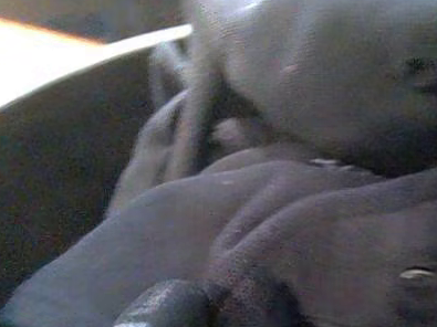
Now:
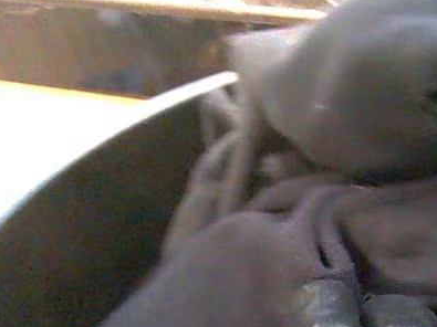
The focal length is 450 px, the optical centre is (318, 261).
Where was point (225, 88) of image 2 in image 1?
[177, 42]
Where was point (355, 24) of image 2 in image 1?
out of view
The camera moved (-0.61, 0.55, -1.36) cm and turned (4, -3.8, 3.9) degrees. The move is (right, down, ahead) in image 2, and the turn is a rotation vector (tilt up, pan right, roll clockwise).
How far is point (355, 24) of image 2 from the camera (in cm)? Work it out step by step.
Same point in image 1: out of view, so can't triangulate
Depth by eye ≈ 10.2 cm
